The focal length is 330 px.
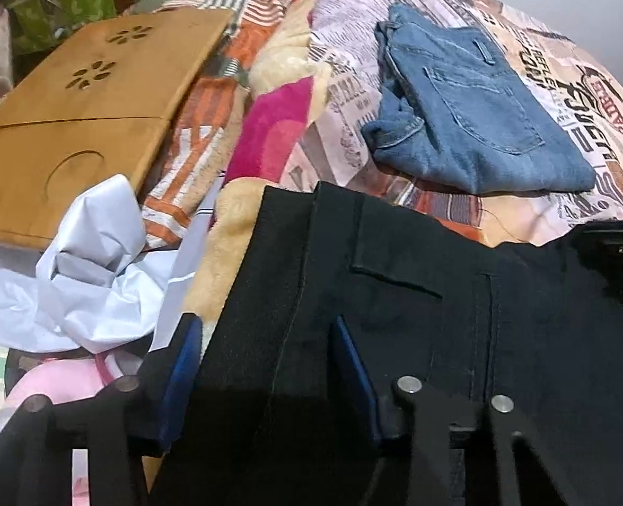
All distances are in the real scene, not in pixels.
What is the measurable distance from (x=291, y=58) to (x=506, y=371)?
341 mm

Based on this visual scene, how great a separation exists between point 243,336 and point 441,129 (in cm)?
23.0

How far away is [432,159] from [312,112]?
9.9cm

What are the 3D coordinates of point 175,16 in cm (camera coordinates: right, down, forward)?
(-22.7, -42.3, 42.8)

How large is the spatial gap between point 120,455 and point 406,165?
23.4cm

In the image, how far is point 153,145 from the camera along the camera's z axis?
26.7 centimetres

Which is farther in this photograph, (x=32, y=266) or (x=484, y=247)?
(x=32, y=266)

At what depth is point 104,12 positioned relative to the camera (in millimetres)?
748

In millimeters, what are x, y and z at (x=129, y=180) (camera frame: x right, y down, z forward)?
(-154, -62, 242)

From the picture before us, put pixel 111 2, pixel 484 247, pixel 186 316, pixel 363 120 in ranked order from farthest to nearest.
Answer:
pixel 111 2, pixel 363 120, pixel 484 247, pixel 186 316

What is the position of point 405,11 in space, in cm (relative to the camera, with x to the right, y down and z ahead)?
(13.8, -31.5, 33.3)

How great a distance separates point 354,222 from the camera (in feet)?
0.45

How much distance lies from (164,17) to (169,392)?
62.0 cm

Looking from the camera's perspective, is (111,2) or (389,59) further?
(111,2)

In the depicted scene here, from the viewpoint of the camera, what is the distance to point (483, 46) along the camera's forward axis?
1.102 feet

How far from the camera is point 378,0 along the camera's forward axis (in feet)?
1.30

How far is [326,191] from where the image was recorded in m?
0.14

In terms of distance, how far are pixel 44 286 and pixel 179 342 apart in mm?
153

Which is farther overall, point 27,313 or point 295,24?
point 295,24

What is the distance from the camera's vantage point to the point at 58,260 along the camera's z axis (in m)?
0.17

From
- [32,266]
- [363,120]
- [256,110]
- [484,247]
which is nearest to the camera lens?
[484,247]

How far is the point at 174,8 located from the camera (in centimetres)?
50.0

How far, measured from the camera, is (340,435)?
0.09m
